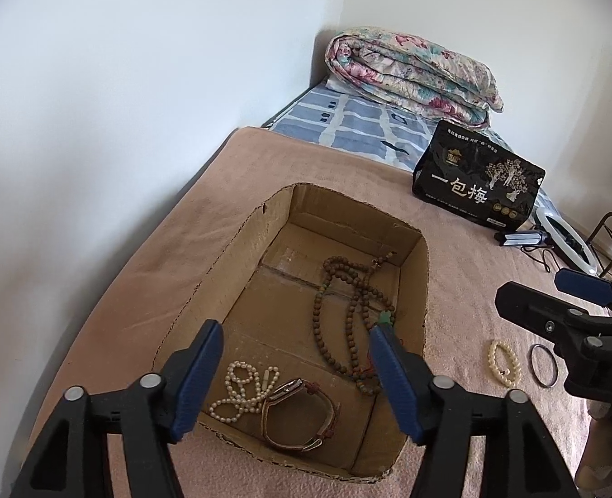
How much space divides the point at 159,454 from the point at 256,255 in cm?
24.6

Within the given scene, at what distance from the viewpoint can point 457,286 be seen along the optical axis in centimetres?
33.4

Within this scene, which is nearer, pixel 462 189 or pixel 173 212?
pixel 173 212

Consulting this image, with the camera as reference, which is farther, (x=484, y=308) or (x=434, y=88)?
(x=434, y=88)

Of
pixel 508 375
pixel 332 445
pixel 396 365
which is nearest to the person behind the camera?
pixel 396 365

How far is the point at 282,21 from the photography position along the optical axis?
1.643 feet

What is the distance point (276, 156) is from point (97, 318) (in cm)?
37.7

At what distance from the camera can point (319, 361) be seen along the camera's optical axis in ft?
0.766

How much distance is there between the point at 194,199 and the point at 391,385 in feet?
1.147

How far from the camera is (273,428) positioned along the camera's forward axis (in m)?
0.184

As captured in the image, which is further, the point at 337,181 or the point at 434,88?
the point at 434,88

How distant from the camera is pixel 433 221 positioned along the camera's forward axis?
0.425 metres

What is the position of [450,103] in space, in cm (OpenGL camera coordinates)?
(58.0, 57.9, -89.6)

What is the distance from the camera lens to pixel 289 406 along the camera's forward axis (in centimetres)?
19.7

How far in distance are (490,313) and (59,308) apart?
0.506 m

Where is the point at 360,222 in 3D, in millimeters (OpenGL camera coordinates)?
(63, 30, -320)

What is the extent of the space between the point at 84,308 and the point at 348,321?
284 mm

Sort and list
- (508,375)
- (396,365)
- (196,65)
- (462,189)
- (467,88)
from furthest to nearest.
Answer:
(467,88), (462,189), (196,65), (508,375), (396,365)

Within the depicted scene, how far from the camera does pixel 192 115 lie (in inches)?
13.72

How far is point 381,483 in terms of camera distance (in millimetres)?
165

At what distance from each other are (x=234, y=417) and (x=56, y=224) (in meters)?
0.230

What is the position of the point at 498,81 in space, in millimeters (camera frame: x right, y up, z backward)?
(1084, 937, -1068)

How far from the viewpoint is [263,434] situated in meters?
0.166
